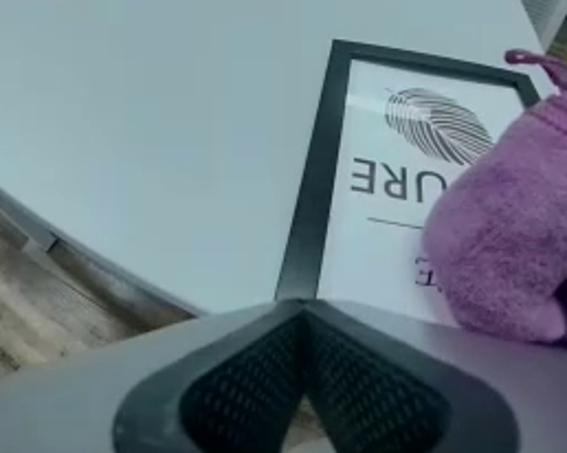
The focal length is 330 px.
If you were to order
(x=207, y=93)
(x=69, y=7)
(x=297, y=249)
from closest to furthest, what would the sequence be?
(x=297, y=249)
(x=207, y=93)
(x=69, y=7)

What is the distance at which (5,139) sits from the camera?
6.98 inches

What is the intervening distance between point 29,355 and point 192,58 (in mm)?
1041

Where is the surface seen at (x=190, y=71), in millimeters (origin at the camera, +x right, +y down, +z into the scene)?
(-67, -105, 209)

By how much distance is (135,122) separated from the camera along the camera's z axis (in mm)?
185

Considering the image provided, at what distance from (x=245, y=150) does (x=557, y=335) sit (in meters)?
0.161

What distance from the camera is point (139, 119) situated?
18.6 cm

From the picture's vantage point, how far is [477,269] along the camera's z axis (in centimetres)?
9.9

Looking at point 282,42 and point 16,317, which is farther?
point 16,317

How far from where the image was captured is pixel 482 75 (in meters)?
0.203

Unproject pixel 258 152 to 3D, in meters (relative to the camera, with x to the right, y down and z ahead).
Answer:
(-0.014, -0.039, 0.174)

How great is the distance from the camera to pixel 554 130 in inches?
3.08

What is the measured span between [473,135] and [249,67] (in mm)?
155

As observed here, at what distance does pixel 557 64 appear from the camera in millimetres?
94

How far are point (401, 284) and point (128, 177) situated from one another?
0.140 metres

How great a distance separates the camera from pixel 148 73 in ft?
0.686

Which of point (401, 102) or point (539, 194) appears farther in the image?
point (401, 102)

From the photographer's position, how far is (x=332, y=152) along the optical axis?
0.541 ft

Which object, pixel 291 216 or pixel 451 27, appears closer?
pixel 291 216

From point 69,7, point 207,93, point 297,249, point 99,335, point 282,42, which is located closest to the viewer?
point 297,249

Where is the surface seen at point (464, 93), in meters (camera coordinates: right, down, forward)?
(0.125, -0.085, 0.195)

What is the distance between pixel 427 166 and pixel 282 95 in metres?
0.099

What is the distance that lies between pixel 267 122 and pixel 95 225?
10.7 centimetres
